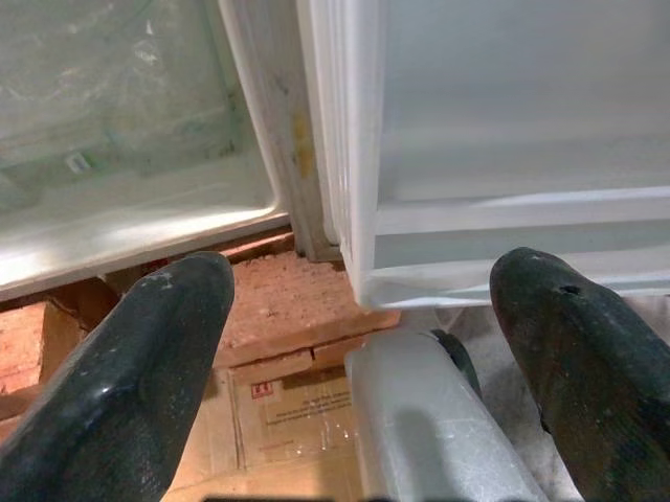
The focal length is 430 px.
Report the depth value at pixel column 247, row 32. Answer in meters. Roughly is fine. Estimated at 0.22 m.
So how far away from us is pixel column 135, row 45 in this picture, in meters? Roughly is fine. 0.34 m or so.
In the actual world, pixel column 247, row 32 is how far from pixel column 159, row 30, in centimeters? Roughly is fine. approx 16 cm
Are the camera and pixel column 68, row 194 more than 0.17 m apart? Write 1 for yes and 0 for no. 1
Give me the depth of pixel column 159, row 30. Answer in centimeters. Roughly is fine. 33 cm from the camera.
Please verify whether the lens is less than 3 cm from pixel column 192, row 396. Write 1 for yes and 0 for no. 0
